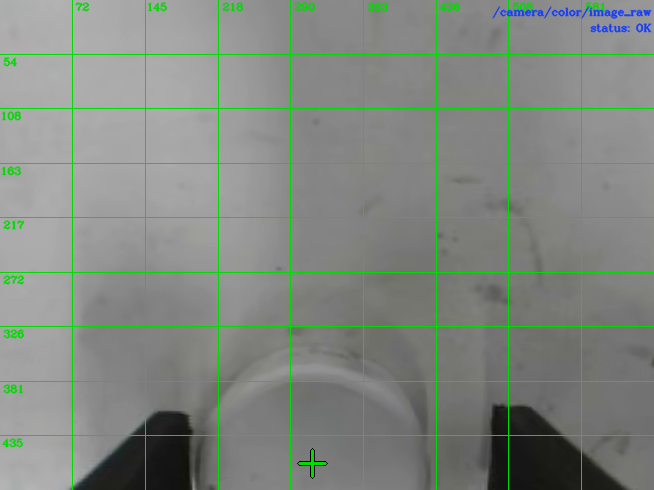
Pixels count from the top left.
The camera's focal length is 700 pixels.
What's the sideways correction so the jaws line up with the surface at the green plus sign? Compared with the fingertips, the surface at the green plus sign sits off to the side by 5 mm left.
